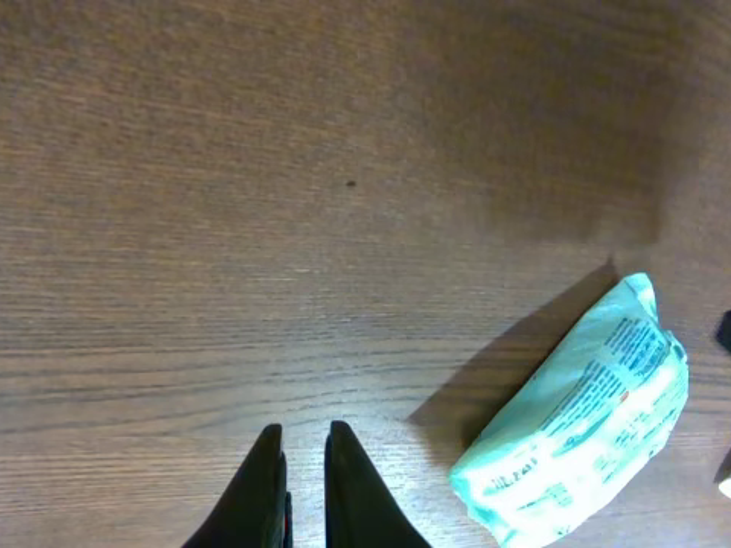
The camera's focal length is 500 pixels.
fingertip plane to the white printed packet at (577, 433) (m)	0.091
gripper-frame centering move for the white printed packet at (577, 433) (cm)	right 11.7, then down 8.3
